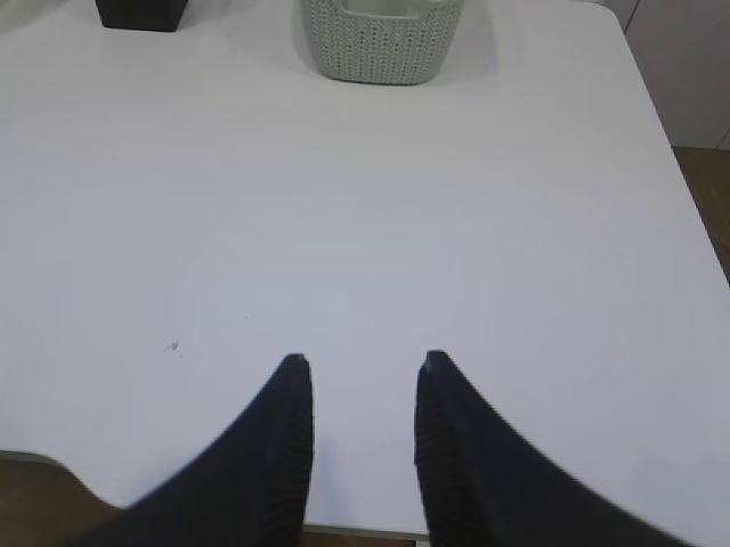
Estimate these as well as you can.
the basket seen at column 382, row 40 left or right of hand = right
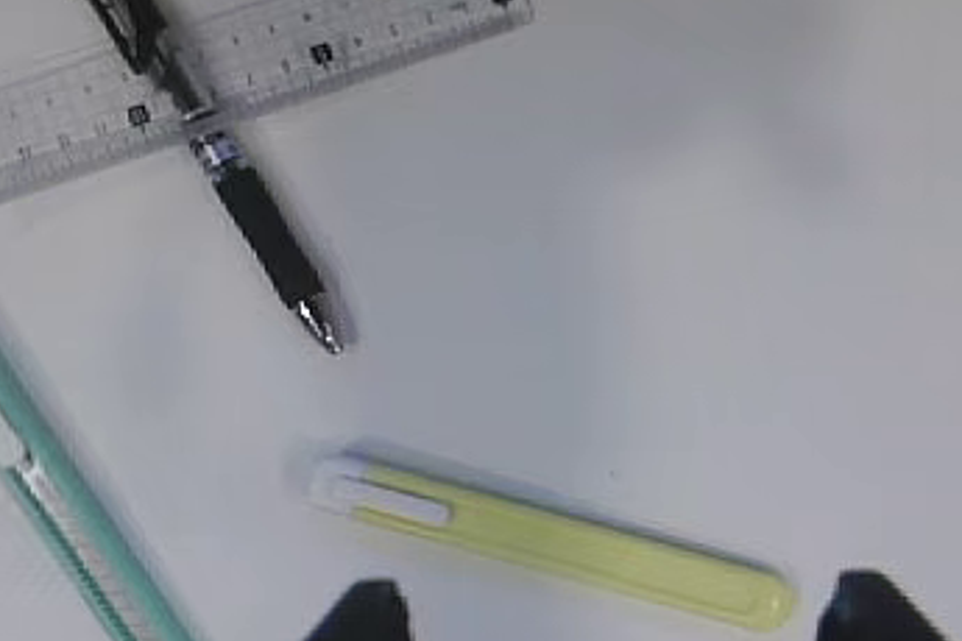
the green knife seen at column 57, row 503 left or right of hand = left
